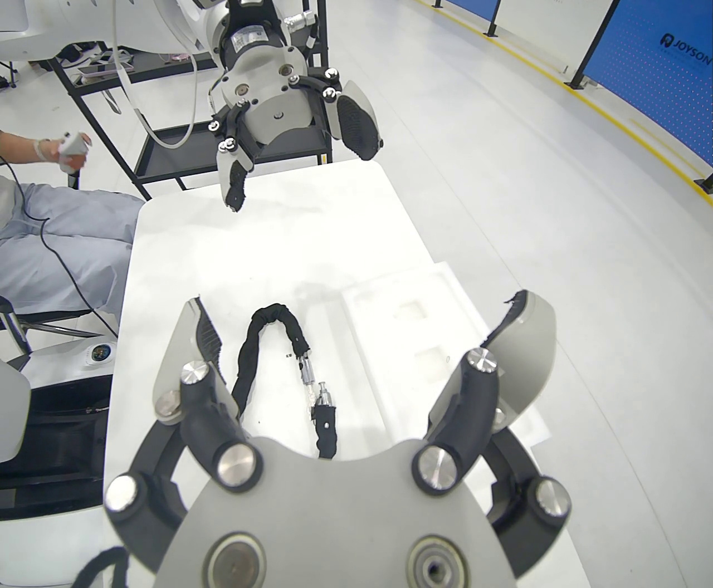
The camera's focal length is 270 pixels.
The depth of the point at x=449, y=59 is two hundred sixty centimetres.
The point at x=278, y=67 has a depth from the camera of twenty-one centimetres.
The distance between the camera and the point at x=283, y=265 comes out to fifty-three centimetres.
The point at x=117, y=137 sits one hundred eighty-eight centimetres from the camera.
The straight-line distance between the point at x=283, y=265 and the point at x=537, y=70 is three hundred seventy centimetres.
The point at x=117, y=137 and the point at x=278, y=67 sit about two hundred fifty-four centimetres from each other.
Between the point at x=615, y=275 and the point at x=434, y=275, the one that comes first in depth is the point at x=434, y=275.
